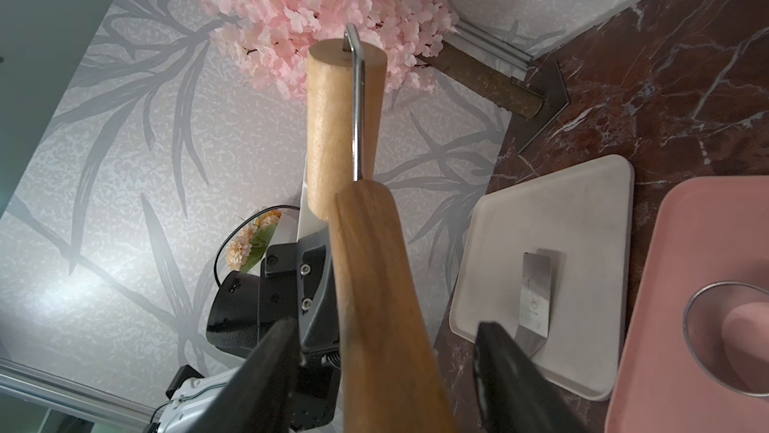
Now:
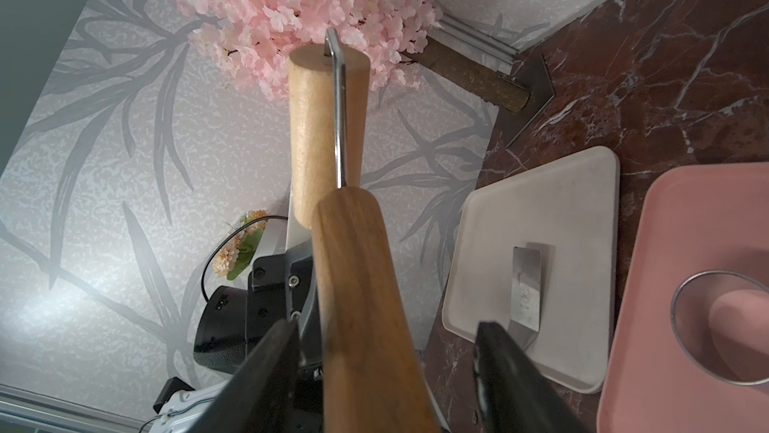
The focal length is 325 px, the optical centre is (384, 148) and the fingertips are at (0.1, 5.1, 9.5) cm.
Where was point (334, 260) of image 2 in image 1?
[351, 249]
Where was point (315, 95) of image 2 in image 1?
[334, 89]
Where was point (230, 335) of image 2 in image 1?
[242, 317]
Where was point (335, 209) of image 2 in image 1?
[352, 200]
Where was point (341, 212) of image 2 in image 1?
[358, 204]
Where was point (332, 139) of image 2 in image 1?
[349, 132]
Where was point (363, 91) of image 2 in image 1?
[380, 91]
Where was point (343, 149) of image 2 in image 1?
[360, 142]
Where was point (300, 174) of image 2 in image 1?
[315, 166]
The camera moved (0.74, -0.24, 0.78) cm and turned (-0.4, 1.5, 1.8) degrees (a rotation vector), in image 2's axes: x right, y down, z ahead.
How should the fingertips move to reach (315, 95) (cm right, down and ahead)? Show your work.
Match in image 1: (334, 89)
Lens distortion: small
Without the rotation = (334, 89) rotated by (0.4, -1.5, -1.8) degrees = (323, 88)
Shift in x = 323 - 315 = 8 px, too small to triangulate
Estimated depth ≈ 14.9 cm
Right of the camera ≈ -3.2 cm
Down from the camera ≈ -2.2 cm
From the fingertips = (right, down, depth) - fingertips = (-3.2, -2.2, 14.9) - (0.1, 5.1, 9.5) = (-3.3, -7.3, 5.4) cm
Would the fingertips close on that exact spot? no
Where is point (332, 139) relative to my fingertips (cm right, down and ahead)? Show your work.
Match in image 1: (349, 132)
Lens distortion: small
Without the rotation = (349, 132) rotated by (0.4, -1.5, -1.8) degrees = (340, 131)
Shift in x = 340 - 332 = 8 px, too small to triangulate
Estimated depth ≈ 15.8 cm
Right of the camera = (x - centre x) · depth / focal length = (332 - 384) · 15.8 / 325 = -2.5 cm
Down from the camera = (y - centre y) · depth / focal length = (139 - 148) · 15.8 / 325 = -0.4 cm
From the fingertips = (right, down, depth) - fingertips = (-2.5, -0.4, 15.8) - (0.1, 5.1, 9.5) = (-2.6, -5.5, 6.3) cm
Would the fingertips close on that exact spot? no
